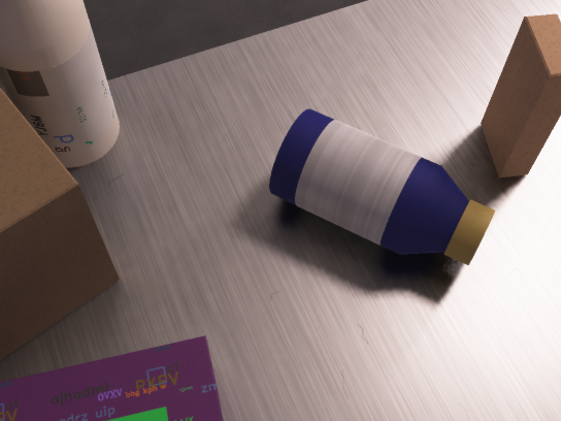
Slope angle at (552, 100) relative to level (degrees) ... 90 deg
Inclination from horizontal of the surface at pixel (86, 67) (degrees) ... 90 deg
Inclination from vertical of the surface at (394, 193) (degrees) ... 62 deg
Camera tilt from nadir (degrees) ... 31 deg
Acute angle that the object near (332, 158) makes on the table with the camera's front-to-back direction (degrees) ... 62 deg
